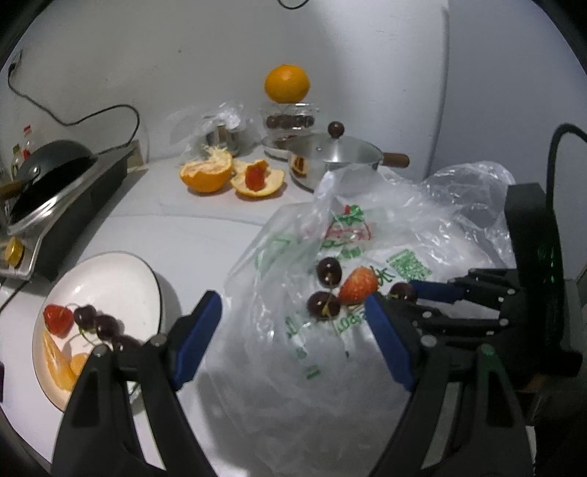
Input: Locate the counter with one point. If something is missing from the image, reply not visible.
Output: [176, 235]
Input: Need depth of point [311, 316] from the camera. In mm, please.
Output: roughly 175 mm
Input: Next, the distance between the white plate at [110, 279] and point [398, 185]. In mm, please. If something is missing from the image, reply not visible.
Output: roughly 343 mm
